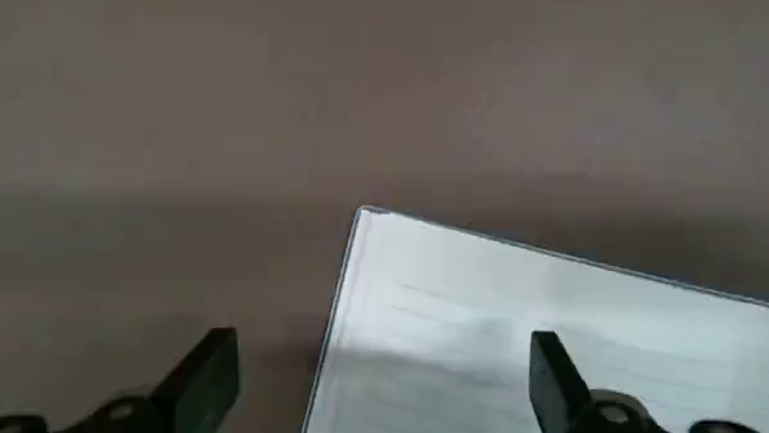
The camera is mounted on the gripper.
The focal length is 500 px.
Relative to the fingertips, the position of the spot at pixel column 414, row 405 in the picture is lower.
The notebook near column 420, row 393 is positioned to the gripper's right.
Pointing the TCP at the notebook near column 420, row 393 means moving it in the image down.
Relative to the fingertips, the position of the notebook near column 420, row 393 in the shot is lower.
